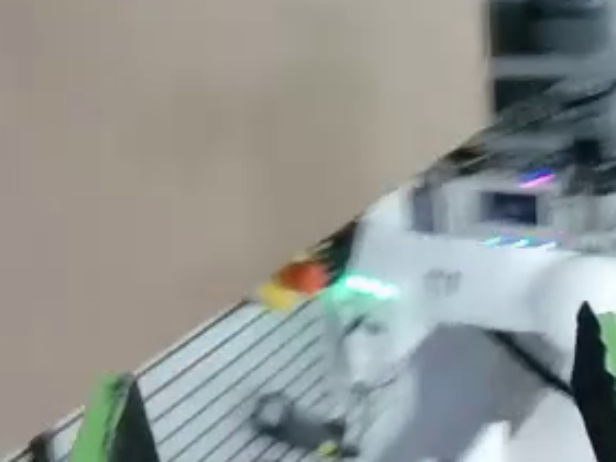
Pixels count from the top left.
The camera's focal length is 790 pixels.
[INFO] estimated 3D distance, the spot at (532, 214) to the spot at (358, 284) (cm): 206
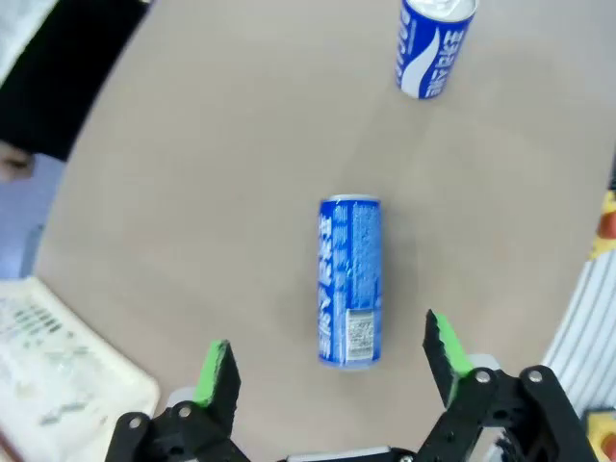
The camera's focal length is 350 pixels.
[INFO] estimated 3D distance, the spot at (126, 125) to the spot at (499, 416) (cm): 43
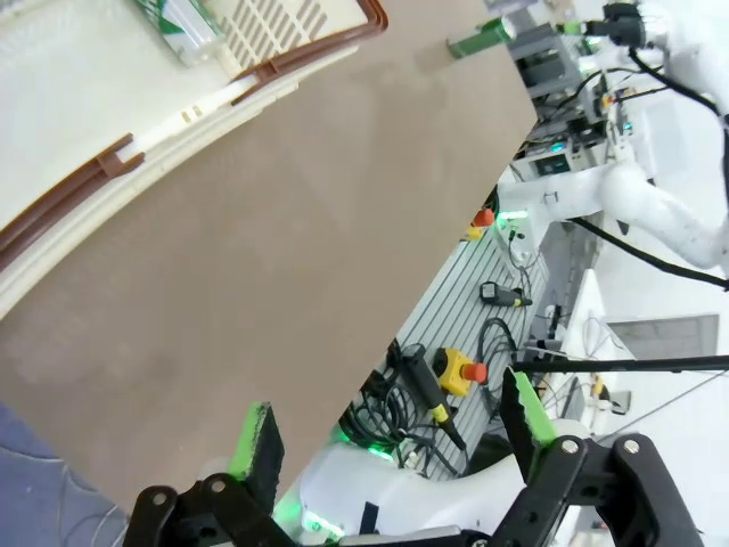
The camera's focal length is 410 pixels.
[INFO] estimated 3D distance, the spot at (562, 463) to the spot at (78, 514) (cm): 54
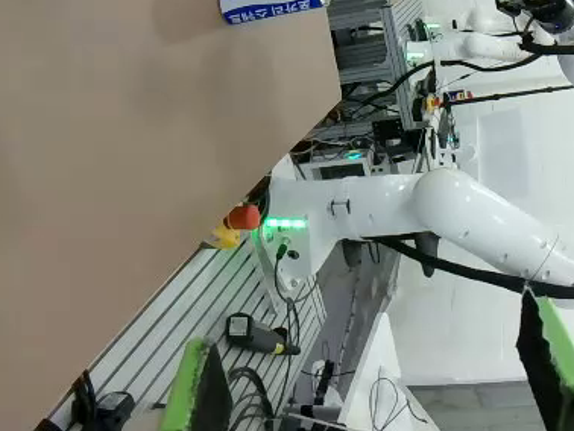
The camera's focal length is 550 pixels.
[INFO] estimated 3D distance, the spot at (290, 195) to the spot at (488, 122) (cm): 206
